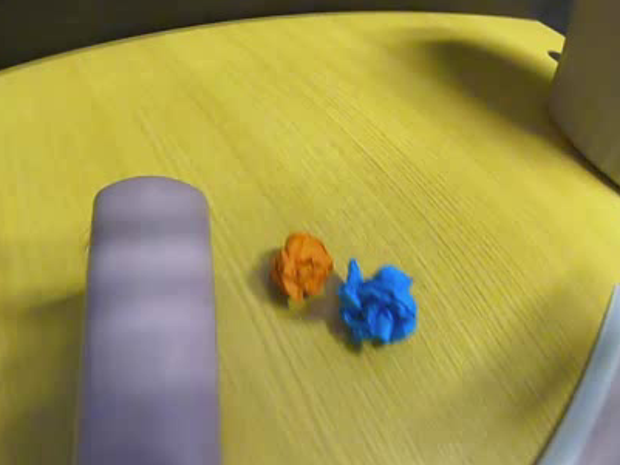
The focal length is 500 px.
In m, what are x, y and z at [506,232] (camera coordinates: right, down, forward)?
(0.116, -0.005, 0.274)

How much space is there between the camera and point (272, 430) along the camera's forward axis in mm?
174

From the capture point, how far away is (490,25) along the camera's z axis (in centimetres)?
52.8

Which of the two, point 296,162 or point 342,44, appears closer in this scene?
point 296,162

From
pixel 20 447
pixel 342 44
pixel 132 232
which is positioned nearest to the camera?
pixel 132 232

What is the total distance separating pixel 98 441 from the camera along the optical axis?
0.295 ft

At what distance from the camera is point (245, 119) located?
1.001 ft

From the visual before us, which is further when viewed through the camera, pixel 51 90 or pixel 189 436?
pixel 51 90

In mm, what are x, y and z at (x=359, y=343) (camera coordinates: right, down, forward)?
(23, 52, 208)

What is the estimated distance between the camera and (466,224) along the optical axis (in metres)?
0.271

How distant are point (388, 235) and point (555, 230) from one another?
0.121 metres

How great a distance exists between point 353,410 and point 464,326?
2.90 inches

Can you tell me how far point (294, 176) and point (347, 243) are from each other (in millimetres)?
56

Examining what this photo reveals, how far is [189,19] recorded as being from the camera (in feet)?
1.255

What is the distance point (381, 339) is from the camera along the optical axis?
205 mm

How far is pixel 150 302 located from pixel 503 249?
0.213m

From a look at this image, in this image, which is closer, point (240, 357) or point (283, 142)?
point (240, 357)

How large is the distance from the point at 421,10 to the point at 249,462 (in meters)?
0.518

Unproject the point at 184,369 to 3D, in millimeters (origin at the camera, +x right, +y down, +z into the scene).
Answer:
(-28, 35, 105)

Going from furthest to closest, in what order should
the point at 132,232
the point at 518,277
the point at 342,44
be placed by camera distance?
the point at 342,44
the point at 518,277
the point at 132,232

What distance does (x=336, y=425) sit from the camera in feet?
0.591

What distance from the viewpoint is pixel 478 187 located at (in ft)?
0.974

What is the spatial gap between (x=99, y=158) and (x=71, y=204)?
0.043 meters
